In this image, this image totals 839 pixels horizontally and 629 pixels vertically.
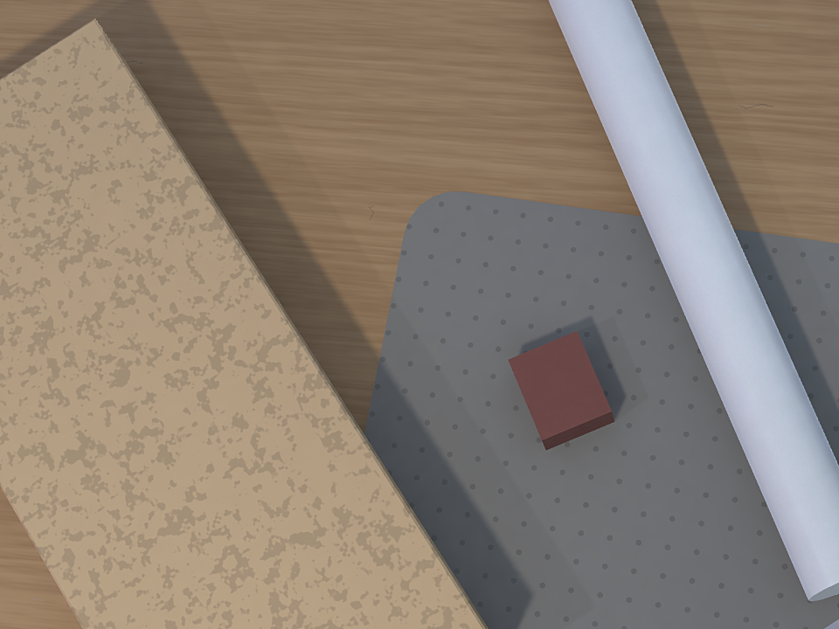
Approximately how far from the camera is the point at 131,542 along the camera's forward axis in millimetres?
725

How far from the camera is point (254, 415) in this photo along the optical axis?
28.74 inches

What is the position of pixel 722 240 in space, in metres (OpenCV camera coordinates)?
(0.095, -0.023, 0.743)

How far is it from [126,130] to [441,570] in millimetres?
177

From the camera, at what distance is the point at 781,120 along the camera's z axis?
77.6 centimetres

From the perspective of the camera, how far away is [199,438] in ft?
2.397

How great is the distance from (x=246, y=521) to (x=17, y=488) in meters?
0.074

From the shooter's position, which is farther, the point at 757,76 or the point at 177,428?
the point at 757,76

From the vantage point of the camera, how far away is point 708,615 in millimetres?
736

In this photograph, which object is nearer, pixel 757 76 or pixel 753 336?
pixel 753 336

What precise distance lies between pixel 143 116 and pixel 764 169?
20.2 centimetres

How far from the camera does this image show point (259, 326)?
73.8 centimetres

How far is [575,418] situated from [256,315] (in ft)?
0.344

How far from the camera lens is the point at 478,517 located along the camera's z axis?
0.754 meters

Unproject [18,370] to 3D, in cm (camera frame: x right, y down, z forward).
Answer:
(-12.6, 1.8, 74.5)

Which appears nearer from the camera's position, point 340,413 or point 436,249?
point 340,413

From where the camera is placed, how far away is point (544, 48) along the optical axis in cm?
79.4
